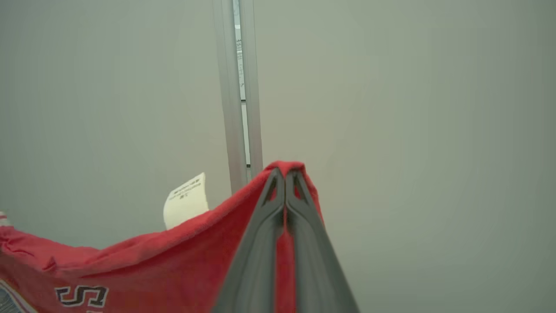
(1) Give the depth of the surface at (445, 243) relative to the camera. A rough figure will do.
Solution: 0.44 m
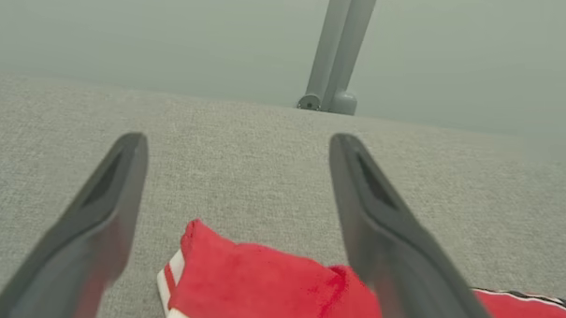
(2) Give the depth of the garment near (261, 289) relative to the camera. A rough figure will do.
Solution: 0.21 m
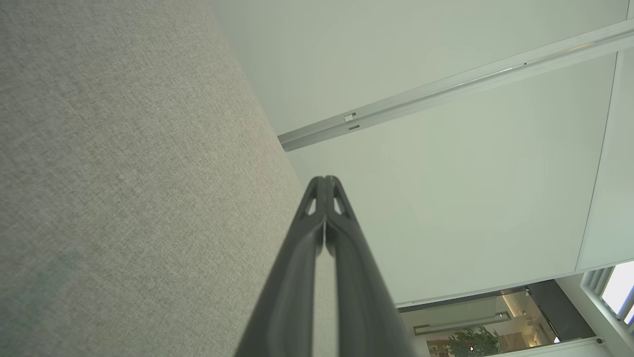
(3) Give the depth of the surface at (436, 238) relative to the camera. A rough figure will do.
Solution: 0.96 m
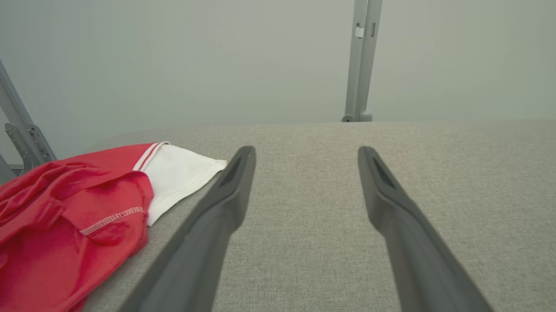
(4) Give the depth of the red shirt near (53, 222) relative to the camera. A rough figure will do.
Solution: 0.27 m
